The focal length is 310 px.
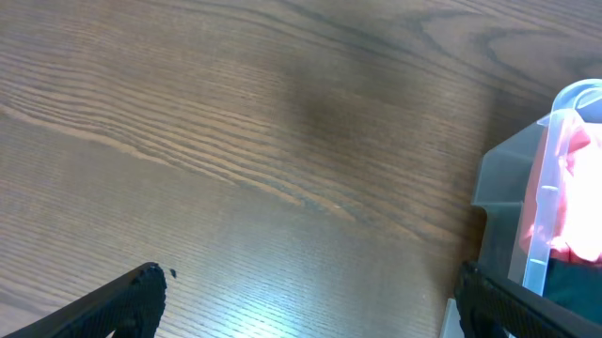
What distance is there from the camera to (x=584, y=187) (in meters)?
0.201

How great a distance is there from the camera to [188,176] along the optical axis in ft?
1.157

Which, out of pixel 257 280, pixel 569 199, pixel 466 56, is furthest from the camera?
pixel 466 56

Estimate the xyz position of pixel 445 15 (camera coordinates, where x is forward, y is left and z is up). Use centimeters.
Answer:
(38.0, -17.9, 19.4)

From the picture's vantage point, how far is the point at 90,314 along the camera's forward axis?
66 mm

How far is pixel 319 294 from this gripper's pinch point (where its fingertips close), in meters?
0.253

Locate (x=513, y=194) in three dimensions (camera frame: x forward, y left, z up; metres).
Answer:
(0.327, -0.227, -0.027)

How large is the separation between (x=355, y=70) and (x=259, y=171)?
168 millimetres

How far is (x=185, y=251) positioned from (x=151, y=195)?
2.97 inches

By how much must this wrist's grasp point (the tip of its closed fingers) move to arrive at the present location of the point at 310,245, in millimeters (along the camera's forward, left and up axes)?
(240, -10, -50)

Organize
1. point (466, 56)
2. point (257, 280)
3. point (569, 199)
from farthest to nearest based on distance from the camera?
point (466, 56)
point (257, 280)
point (569, 199)

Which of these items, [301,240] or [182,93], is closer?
[301,240]

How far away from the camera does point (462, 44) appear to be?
0.373 meters

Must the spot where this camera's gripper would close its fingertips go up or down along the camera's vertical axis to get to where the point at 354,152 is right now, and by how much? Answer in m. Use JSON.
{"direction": "up", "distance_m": 0.054}

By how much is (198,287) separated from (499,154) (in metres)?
0.367

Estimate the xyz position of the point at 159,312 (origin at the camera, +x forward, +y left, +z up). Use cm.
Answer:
(9.6, 4.6, -4.5)

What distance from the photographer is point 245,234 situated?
1.113ft

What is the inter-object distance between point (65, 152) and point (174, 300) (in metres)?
0.221

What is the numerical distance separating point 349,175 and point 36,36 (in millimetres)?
437

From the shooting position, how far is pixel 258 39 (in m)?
0.381

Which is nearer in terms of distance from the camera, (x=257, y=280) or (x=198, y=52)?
(x=257, y=280)

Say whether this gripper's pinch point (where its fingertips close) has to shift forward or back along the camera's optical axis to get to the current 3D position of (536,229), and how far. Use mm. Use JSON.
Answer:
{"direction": "forward", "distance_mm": 107}

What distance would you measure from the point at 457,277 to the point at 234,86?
0.339 m

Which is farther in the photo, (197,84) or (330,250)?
(197,84)

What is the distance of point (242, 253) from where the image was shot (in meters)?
0.336

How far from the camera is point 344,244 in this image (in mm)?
335

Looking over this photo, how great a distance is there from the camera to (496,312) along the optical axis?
0.068 m
